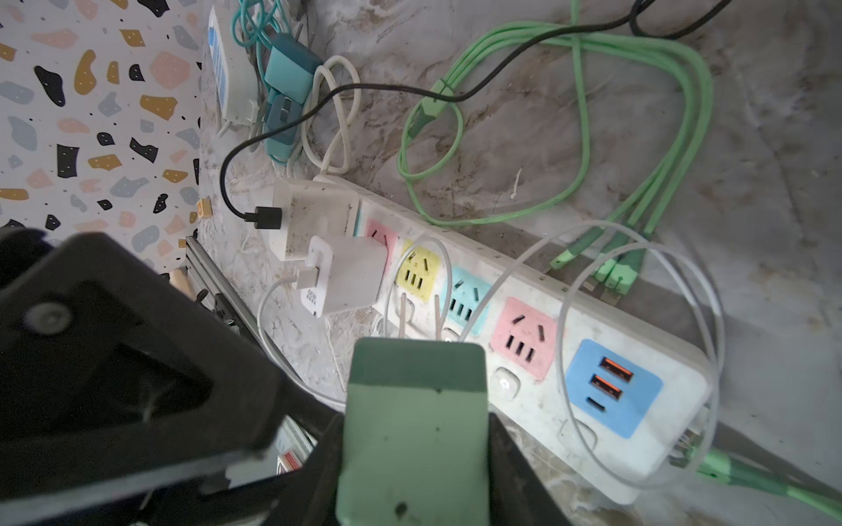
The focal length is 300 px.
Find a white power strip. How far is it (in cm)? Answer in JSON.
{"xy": [501, 319], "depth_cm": 17.4}
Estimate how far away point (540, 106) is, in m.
0.178
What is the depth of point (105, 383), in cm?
8.0
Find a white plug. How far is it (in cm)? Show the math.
Pixel: (347, 277)
Edge pixels: (296, 275), (382, 279)
Size in the image = √((382 - 296)² + (279 - 275)²) = 86 px
Real size ≈ 6.4 cm
Distance = focal length · real size / size in the image = 300 · 6.4 / 86 = 22.3 cm
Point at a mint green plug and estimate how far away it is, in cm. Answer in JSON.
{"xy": [416, 401], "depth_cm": 7.9}
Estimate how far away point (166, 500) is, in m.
0.105
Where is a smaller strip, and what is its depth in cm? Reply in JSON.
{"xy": [224, 68], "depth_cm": 30.8}
